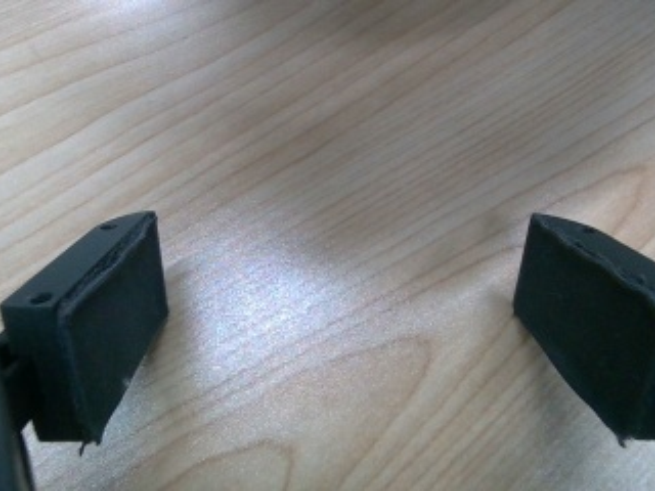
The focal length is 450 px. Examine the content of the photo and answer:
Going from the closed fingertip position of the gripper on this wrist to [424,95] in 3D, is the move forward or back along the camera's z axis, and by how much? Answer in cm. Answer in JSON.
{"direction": "forward", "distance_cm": 2.0}

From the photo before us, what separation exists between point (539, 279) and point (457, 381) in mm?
28

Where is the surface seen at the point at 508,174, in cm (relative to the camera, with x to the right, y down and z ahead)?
(4.9, -1.9, 12.1)

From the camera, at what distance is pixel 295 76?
0.133 meters

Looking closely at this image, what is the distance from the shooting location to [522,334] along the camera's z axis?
10.3 cm

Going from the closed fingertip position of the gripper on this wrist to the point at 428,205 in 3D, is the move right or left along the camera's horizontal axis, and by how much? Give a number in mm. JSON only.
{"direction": "right", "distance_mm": 20}

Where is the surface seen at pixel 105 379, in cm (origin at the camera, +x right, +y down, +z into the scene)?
(-3.4, 2.0, 6.6)

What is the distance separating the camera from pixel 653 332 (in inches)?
2.52

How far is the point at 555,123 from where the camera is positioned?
0.424ft

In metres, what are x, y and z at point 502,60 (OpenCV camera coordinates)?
(0.054, -0.057, 0.139)

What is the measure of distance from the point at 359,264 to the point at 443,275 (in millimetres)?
20

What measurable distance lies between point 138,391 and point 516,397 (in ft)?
0.269

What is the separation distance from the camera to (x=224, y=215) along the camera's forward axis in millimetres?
113

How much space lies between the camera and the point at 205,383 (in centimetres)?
9.6

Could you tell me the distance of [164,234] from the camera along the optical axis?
110 mm

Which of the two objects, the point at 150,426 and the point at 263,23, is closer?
the point at 150,426

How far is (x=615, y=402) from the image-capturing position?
0.234 feet

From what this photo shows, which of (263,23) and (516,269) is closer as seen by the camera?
(516,269)

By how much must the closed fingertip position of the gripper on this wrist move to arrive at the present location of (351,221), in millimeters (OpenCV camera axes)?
(0, -8, 2)

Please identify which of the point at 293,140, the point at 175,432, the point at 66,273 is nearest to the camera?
the point at 66,273

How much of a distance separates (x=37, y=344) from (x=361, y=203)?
0.079m

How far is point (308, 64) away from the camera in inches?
5.33

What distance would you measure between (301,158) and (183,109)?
38 mm

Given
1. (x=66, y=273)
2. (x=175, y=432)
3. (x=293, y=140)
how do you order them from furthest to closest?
1. (x=293, y=140)
2. (x=175, y=432)
3. (x=66, y=273)

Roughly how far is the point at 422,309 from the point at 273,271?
37 millimetres

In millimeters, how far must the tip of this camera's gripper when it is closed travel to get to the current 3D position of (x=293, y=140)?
37

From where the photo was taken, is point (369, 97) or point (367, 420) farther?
point (369, 97)
